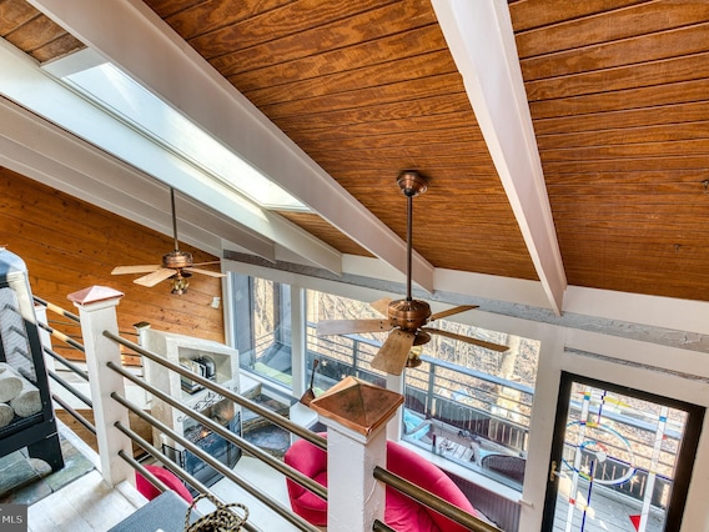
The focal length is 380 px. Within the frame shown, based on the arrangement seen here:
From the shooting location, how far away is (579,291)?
10.6 feet

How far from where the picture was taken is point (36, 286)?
15.3ft

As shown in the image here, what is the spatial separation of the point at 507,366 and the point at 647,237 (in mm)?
2171

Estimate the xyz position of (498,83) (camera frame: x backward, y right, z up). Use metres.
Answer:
(-1.30, 0.48, 0.61)

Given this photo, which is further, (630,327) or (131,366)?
(131,366)

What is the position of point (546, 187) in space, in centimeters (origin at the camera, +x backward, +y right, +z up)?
(-203, 99, 40)

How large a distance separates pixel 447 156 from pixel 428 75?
0.56 meters

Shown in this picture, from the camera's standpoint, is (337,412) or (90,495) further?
(90,495)

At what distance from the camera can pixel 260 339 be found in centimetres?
646

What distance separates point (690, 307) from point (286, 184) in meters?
2.92

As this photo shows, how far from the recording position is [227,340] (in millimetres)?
6609

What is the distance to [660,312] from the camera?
9.55 ft

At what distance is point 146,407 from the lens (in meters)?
4.70

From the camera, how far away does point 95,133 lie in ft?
8.47

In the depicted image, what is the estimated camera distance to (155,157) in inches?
116

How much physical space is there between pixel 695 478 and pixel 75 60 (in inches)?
193

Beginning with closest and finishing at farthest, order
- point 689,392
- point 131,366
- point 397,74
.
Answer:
point 397,74
point 689,392
point 131,366

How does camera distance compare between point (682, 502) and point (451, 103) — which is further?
point (682, 502)

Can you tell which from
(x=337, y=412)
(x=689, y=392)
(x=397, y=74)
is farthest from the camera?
(x=689, y=392)

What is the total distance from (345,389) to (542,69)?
1236 millimetres

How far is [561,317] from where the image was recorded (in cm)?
336

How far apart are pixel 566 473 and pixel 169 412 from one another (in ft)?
13.5

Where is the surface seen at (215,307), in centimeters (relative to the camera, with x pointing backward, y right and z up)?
(-648, -239, -71)
